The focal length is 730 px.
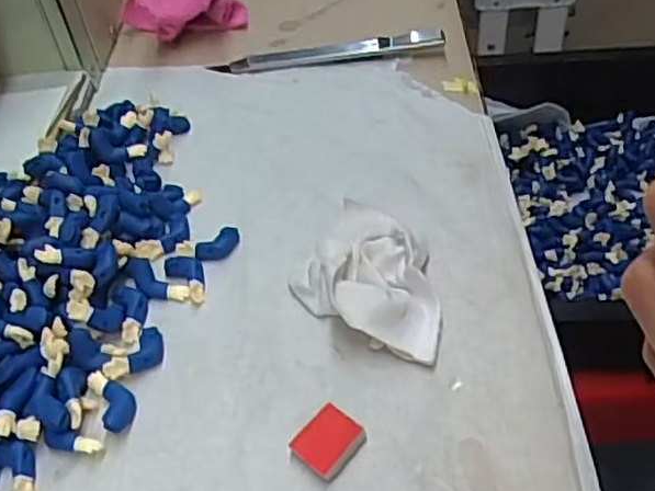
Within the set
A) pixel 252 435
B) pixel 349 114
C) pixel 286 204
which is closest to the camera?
pixel 252 435

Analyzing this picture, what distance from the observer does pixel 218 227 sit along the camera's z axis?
1.107 ft

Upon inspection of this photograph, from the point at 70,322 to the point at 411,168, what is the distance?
0.173m

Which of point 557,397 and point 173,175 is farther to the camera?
point 173,175

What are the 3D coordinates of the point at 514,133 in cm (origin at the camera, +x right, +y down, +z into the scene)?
(17.6, -10.7, 70.3)

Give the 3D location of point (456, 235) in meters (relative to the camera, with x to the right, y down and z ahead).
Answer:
(0.057, -0.005, 0.324)

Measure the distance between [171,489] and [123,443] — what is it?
0.095ft

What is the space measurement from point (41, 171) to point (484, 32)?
43.50 inches

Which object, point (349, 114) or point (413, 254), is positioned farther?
point (349, 114)

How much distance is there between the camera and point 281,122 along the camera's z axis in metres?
0.387

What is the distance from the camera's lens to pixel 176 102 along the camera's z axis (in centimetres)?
40.4

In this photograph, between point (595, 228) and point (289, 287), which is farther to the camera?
point (595, 228)

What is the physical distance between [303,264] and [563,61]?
17.93 inches

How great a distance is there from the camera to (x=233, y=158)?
0.372 metres

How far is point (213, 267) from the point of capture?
0.323 metres

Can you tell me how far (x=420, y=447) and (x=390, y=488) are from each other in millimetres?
18

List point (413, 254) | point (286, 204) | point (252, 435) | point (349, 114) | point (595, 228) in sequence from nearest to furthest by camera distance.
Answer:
point (252, 435) → point (413, 254) → point (286, 204) → point (349, 114) → point (595, 228)

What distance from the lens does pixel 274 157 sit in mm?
369

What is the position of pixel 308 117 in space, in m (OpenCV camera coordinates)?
(-0.010, -0.068, 0.387)

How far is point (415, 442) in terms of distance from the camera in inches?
10.16

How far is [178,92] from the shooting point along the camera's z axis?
16.22 inches

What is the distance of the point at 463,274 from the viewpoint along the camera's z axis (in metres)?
0.307

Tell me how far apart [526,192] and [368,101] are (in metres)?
0.315
